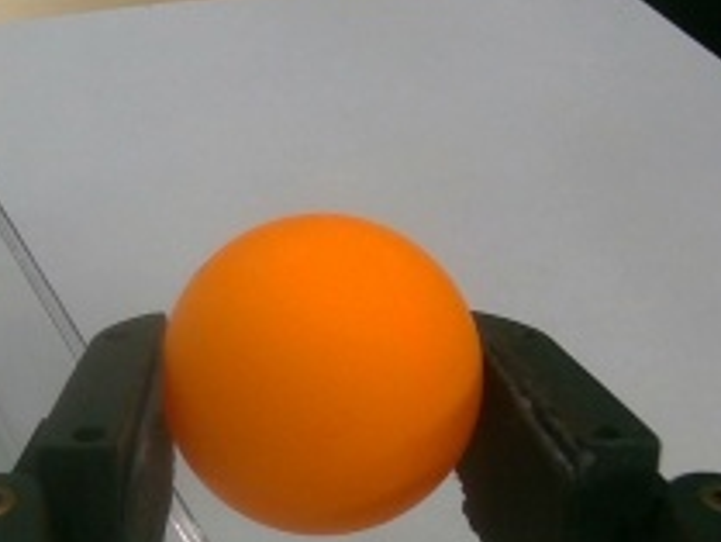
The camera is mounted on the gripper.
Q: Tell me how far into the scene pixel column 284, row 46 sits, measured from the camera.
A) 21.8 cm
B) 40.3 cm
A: B) 40.3 cm
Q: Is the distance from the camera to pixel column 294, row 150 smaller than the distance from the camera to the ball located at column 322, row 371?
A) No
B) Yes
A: A) No
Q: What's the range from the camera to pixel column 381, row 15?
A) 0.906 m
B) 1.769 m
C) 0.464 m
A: C) 0.464 m
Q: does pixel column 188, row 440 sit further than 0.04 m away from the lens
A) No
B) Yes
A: B) Yes
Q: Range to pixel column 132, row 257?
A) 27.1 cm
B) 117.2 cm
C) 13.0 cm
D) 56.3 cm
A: A) 27.1 cm
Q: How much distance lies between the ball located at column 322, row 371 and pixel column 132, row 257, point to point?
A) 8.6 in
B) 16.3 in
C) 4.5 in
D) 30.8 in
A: A) 8.6 in
